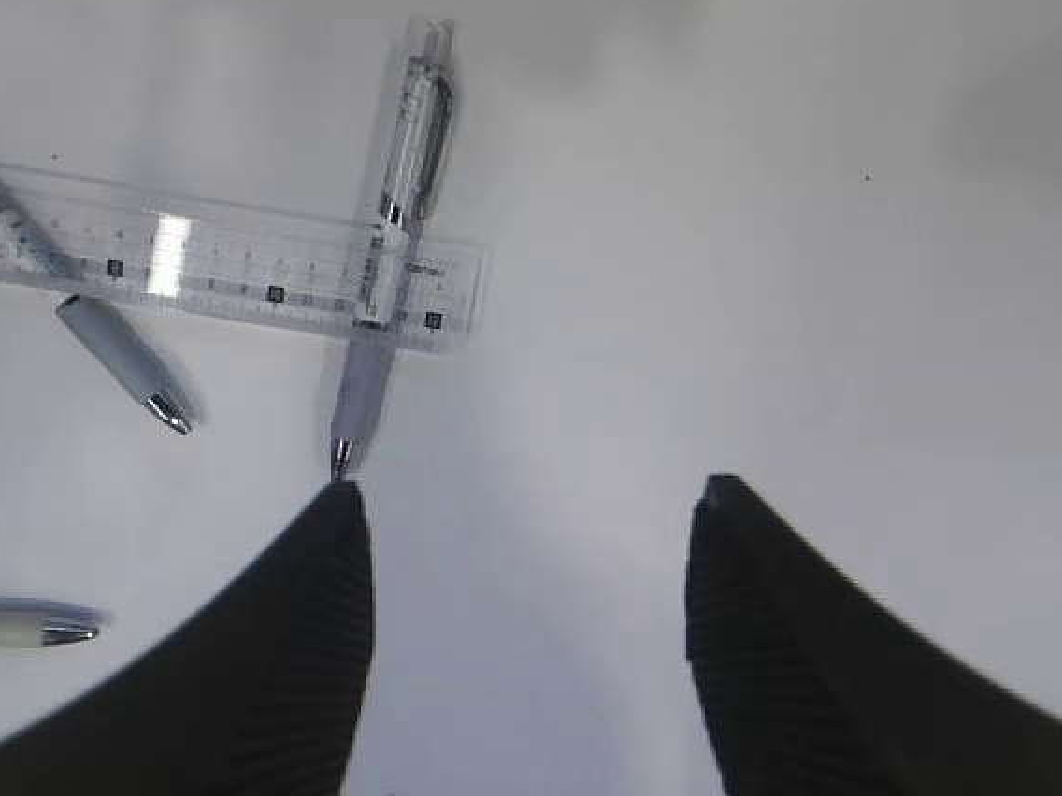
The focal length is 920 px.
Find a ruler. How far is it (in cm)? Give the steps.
Pixel: (148, 249)
Endpoints: (198, 314), (217, 202)
Size in the image = sqrt((217 - 198)**2 + (314 - 202)**2) = 114 px
True size ~ 3.6 cm
Distance = focal length * true size / size in the image = 920 * 3.6 / 114 = 29.1 cm
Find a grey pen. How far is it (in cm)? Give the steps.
Pixel: (427, 96)
Endpoints: (353, 464), (441, 20)
Size in the image = sqrt((441 - 353)**2 + (464 - 20)**2) = 453 px
True size ~ 14.6 cm
Distance = focal length * true size / size in the image = 920 * 14.6 / 453 = 29.7 cm
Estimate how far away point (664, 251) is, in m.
0.300
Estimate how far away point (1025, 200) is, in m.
0.296
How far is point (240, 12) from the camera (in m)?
0.291
